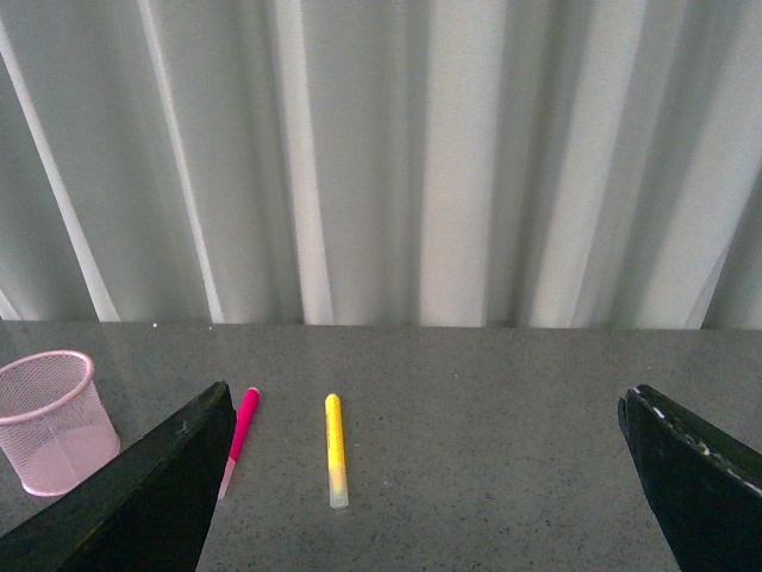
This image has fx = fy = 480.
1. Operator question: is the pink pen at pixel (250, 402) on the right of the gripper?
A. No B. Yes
A. No
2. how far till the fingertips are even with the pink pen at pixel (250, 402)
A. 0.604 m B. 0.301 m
B. 0.301 m
